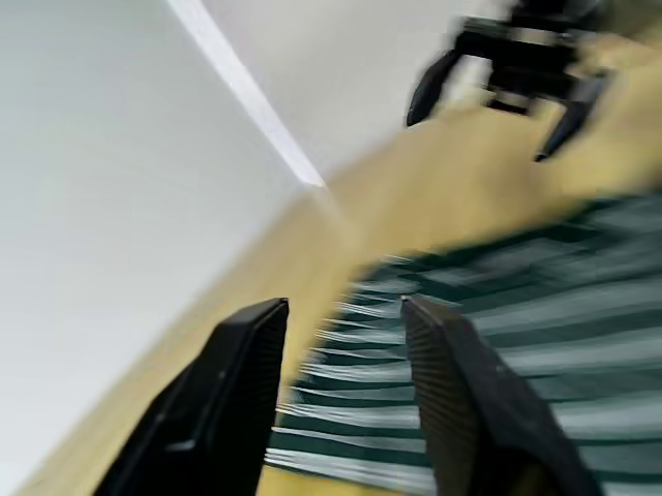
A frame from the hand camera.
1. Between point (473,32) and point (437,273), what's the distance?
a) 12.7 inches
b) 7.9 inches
b) 7.9 inches
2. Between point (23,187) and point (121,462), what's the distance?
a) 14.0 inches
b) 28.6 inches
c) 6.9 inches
b) 28.6 inches
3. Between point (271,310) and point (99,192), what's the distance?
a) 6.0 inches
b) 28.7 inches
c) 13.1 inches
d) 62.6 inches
b) 28.7 inches
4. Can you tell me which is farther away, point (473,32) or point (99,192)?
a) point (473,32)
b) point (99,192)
b) point (99,192)
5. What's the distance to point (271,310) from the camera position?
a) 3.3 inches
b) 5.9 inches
a) 3.3 inches
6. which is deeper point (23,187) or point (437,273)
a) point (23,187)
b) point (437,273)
a) point (23,187)
